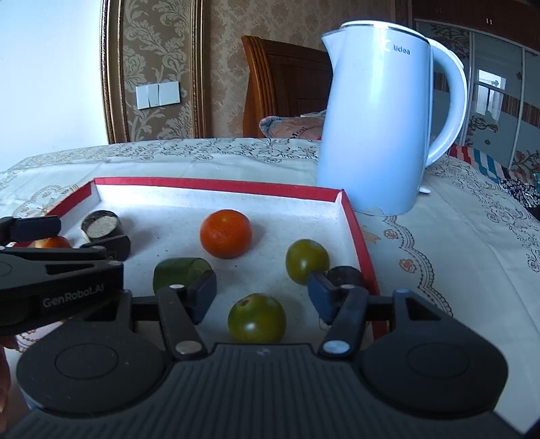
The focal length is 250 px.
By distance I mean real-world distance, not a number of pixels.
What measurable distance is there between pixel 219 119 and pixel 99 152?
0.693m

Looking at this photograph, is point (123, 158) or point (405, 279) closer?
point (405, 279)

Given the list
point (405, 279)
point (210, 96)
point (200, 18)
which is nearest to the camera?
point (405, 279)

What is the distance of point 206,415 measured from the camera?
35mm

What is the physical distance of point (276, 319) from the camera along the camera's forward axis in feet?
0.385

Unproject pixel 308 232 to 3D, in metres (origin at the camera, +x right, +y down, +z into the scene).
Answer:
(0.046, 0.019, 0.245)

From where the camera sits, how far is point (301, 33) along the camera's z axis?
1.176 metres

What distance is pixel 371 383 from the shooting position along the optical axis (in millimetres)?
41

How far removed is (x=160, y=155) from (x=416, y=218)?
45.0 cm

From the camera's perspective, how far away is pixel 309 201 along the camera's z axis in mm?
262

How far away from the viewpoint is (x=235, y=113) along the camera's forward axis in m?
1.146

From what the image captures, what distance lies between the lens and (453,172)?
429mm

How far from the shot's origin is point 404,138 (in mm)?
249

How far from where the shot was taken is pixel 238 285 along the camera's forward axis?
0.614ft

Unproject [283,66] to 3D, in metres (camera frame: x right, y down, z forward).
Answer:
(0.108, -0.730, 1.092)

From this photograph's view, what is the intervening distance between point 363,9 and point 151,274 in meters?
2.283

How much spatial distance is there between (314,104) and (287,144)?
0.919 m

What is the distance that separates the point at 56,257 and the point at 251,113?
113.1 centimetres

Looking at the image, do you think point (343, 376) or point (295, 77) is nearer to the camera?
point (343, 376)

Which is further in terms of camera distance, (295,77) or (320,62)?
(320,62)

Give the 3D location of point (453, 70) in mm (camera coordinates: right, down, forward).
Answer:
(248, -186, 213)

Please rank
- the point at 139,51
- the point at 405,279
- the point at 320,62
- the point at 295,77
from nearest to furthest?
the point at 405,279 < the point at 139,51 < the point at 295,77 < the point at 320,62

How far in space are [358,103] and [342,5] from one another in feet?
5.746
